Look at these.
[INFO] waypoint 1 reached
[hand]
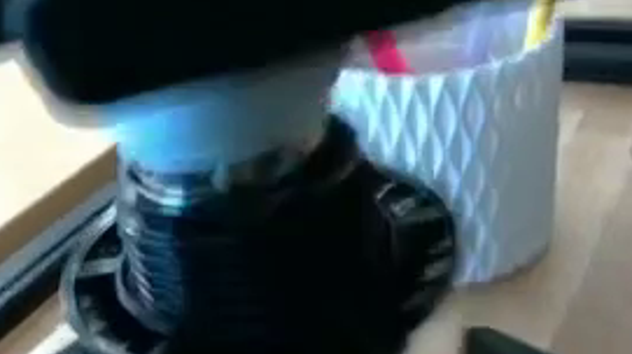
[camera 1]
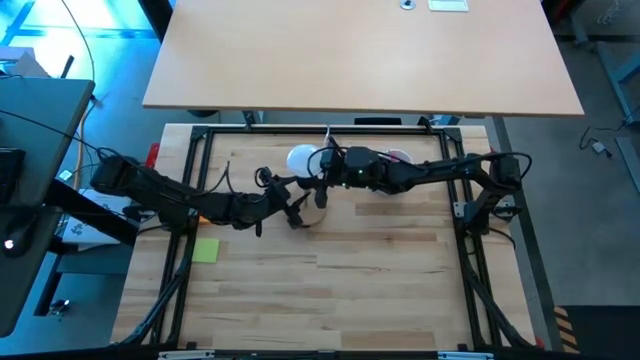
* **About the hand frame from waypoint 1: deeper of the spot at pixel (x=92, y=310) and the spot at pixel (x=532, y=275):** The spot at pixel (x=532, y=275).
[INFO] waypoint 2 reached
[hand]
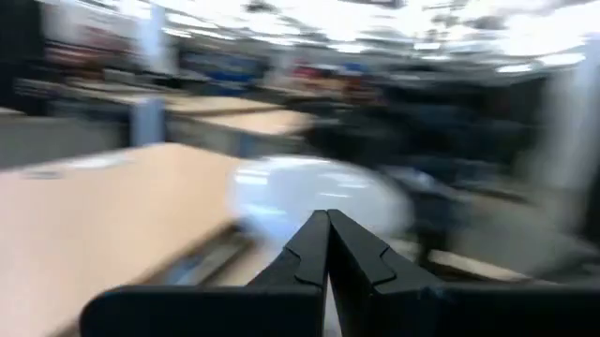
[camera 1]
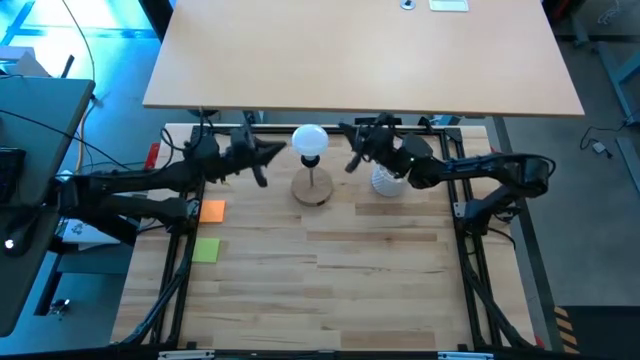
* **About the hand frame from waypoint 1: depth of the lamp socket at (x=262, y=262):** 9.1cm.
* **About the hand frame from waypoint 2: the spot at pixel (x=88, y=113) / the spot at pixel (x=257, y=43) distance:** 258.1cm.
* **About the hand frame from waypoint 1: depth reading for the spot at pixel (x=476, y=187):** 36.8cm.
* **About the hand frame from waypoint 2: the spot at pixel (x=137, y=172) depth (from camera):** 105.5cm.
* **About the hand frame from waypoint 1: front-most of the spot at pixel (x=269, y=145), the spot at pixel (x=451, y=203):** The spot at pixel (x=269, y=145).
